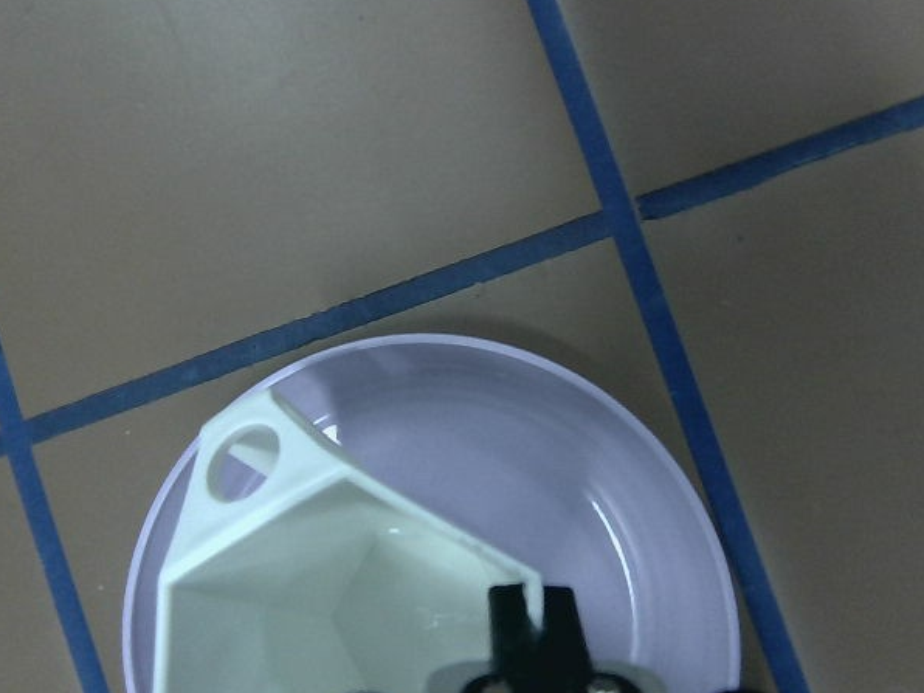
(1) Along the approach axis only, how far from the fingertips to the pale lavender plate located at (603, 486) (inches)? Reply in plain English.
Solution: The axial distance from the jaws to the pale lavender plate located at (603, 486) is 3.2 inches.
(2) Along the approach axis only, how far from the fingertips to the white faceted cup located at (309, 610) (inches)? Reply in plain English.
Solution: The axial distance from the jaws to the white faceted cup located at (309, 610) is 1.6 inches.
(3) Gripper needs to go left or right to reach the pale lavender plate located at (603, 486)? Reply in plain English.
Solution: The pale lavender plate located at (603, 486) lies to the gripper's right.
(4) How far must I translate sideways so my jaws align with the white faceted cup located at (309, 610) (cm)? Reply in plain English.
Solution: Measured left/right from the fingertips, the white faceted cup located at (309, 610) sits 6.2 centimetres left.
